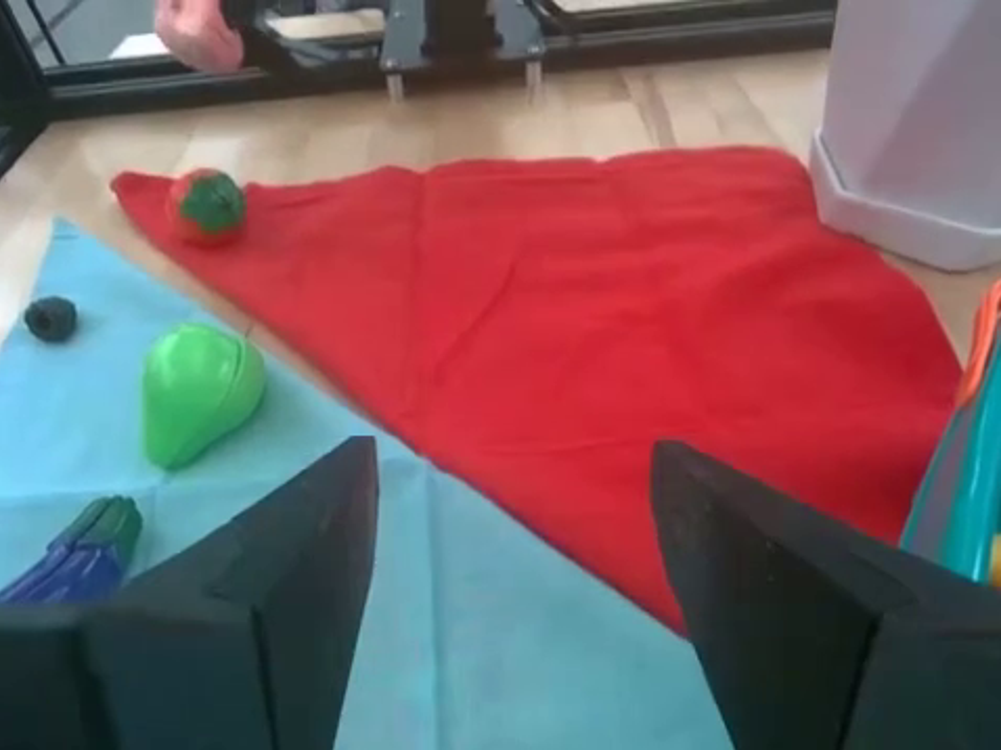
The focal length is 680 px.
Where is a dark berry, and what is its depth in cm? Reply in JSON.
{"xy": [51, 315], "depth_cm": 35.3}
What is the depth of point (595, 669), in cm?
21.4
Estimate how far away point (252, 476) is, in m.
0.282
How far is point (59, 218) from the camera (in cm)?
44.4
